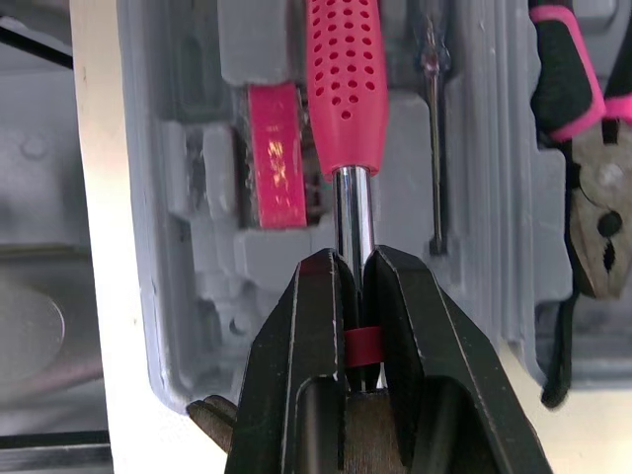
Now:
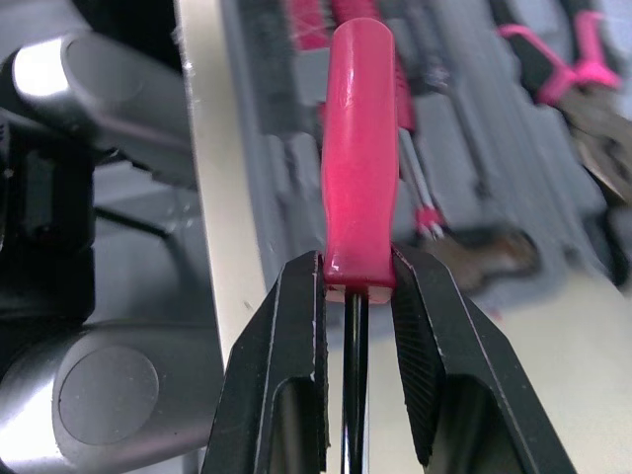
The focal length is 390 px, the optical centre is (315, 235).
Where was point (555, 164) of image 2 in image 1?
[533, 232]
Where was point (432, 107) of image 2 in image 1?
[401, 115]
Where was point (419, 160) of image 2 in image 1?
[367, 189]
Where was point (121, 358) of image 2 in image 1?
[17, 304]
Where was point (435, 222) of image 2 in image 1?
hidden
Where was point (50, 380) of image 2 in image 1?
out of view
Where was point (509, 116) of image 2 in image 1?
[499, 152]
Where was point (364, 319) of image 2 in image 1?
on the gripper
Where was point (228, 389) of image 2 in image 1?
on the gripper
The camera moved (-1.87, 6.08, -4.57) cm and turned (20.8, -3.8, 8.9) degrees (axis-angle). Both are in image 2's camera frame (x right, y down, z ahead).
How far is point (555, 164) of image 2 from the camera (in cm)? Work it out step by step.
Same point in image 1: (533, 232)
Lens distortion: small
Corrected for the turn = (533, 232) rotated by (-20.8, 3.8, -8.9) degrees = (589, 342)
Parallax in y = 342 − 164 = 178 px
Pixels from centre = 342 − 235 = 107 px
Depth = (focal length × move down − pixels from centre × move ahead) / parallax = (390 × 6.08 − 107 × (-4.57)) / 178 = (2371.2 − (-488.99)) / 178 = 2860.19 / 178 = 16.1 cm
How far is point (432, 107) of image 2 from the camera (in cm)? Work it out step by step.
Same point in image 1: (401, 115)
Lens distortion: small
Corrected for the turn = (401, 115) rotated by (-20.8, 3.8, -8.9) degrees = (416, 246)
Parallax in y = 246 − 107 = 139 px
Pixels from centre = 246 − 235 = 11 px
Depth = (focal length × move down − pixels from centre × move ahead) / parallax = (390 × 6.08 − 11 × (-4.57)) / 139 = (2371.2 − (-50.27)) / 139 = 2421.47 / 139 = 17.4 cm
